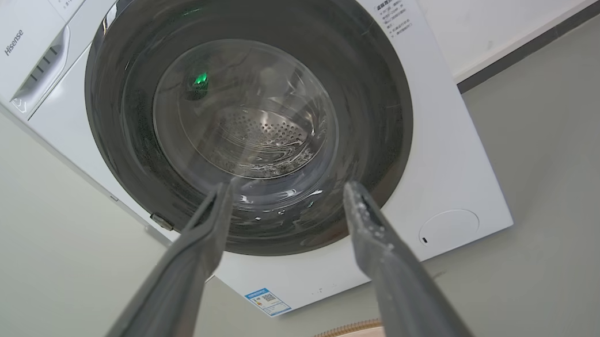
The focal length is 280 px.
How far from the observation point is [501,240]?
1.959 feet

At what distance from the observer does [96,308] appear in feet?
3.643

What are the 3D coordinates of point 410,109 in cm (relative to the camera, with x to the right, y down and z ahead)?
(14.5, -7.8, 38.2)

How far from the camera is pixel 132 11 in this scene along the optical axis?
34.1cm

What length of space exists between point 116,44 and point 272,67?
0.702ft

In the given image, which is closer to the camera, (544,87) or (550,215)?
(550,215)

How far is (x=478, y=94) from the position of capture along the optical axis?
98.3cm

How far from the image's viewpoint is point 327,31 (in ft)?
1.122

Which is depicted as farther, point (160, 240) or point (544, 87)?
point (160, 240)

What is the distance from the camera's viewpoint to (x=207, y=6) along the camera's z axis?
13.31 inches

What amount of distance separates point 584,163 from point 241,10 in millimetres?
747

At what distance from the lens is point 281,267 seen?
0.641 meters

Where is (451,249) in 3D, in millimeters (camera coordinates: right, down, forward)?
(328, 177, 622)

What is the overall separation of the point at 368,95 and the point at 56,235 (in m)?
1.339

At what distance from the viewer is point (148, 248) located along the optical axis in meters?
1.348

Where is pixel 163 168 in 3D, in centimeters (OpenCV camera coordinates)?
(-24.2, 0.0, 48.6)

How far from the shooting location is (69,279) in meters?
1.073

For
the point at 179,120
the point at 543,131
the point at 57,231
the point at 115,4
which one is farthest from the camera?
the point at 57,231

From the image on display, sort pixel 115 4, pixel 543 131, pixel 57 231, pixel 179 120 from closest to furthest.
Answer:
pixel 115 4 → pixel 179 120 → pixel 543 131 → pixel 57 231

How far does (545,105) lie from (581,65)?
169mm

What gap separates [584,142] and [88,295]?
169.9 cm

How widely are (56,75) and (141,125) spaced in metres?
0.155

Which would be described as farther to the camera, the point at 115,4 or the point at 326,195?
the point at 326,195
